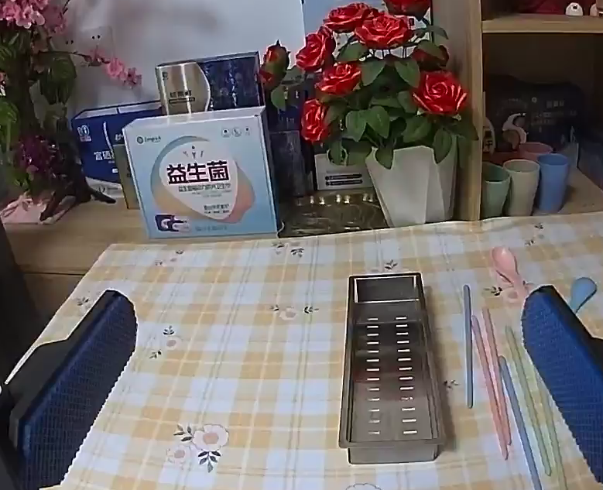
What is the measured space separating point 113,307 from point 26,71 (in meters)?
1.129

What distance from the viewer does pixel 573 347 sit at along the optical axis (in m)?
0.088

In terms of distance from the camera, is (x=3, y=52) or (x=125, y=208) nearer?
(x=3, y=52)

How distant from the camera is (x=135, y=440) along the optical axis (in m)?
0.474

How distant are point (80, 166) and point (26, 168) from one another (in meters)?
0.147

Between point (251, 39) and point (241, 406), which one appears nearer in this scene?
point (241, 406)

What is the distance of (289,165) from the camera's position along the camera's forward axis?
1000 mm

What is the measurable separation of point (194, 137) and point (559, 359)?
32.25 inches

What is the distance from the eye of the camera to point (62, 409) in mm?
81

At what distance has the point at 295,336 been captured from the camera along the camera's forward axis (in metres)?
0.616

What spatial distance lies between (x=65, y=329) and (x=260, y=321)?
29.9 centimetres

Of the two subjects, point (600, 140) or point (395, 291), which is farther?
point (600, 140)

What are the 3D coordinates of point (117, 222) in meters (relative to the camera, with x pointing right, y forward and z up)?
(-0.421, 1.036, 0.039)

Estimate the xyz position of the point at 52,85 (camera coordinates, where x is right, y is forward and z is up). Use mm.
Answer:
(-660, 1074, 386)

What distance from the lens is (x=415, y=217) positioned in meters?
0.816

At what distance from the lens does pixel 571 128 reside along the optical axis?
0.962m

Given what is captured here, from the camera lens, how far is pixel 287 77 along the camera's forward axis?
79.6cm
